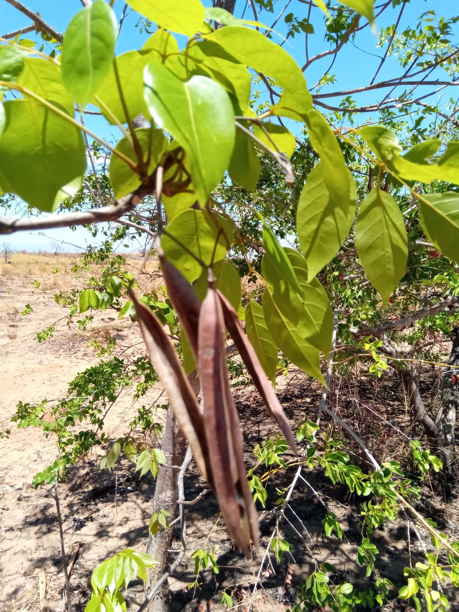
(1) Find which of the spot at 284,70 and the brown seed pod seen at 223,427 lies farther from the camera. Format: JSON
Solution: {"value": "spot at 284,70"}
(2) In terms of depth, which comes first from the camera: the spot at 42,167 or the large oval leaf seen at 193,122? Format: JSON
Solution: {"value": "large oval leaf seen at 193,122"}
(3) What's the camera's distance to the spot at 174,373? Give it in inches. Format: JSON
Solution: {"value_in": 11.6}
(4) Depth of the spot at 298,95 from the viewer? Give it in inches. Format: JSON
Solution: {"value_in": 15.8}
